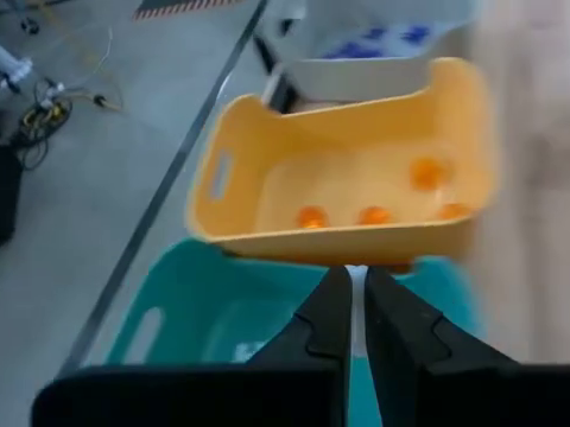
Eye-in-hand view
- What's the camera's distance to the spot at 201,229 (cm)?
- 27.0 cm
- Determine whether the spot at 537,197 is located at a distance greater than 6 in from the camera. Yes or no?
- Yes
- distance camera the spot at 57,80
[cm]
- 279.1 cm
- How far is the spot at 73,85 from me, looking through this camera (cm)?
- 265.4 cm
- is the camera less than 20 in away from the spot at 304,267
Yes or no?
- Yes
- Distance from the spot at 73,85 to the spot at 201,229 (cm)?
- 285.4 cm
